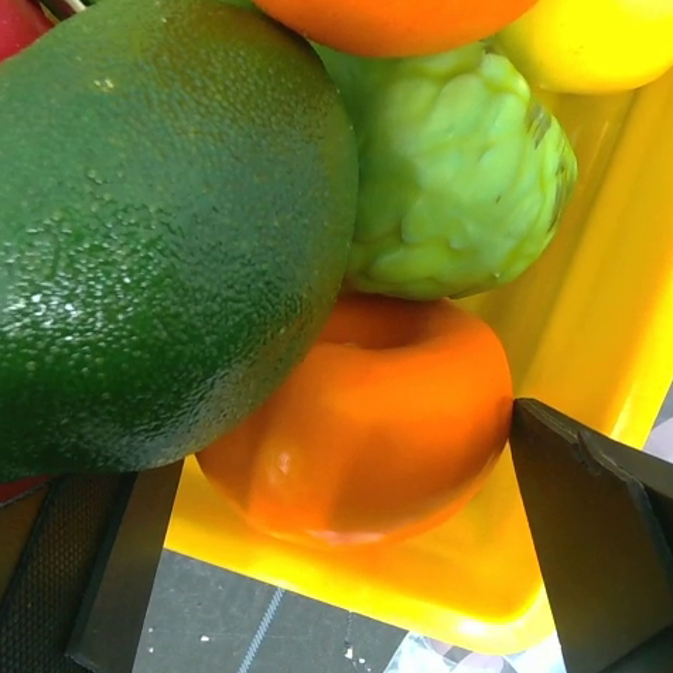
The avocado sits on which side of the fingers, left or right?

Left

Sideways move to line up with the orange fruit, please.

Right 0.3 centimetres

